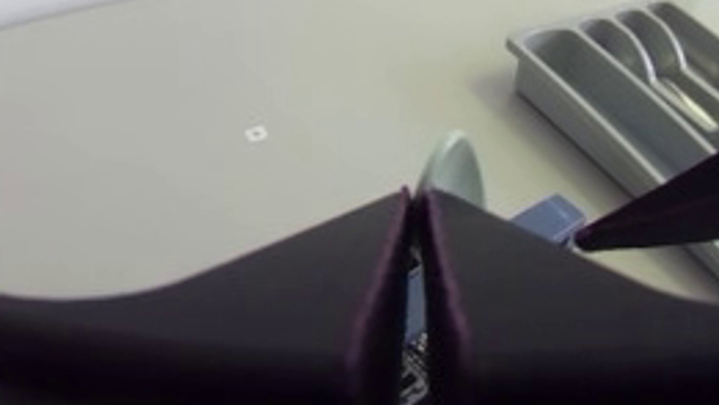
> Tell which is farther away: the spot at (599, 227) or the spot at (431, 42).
The spot at (431, 42), it's more distant.
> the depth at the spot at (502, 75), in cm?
Roughly 64.0 cm.
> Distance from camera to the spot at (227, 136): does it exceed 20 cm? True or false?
true
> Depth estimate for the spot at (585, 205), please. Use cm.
It's 52.1 cm away.
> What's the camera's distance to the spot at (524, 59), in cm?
57.3 cm.
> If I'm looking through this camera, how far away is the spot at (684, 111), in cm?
About 59.0 cm from the camera.
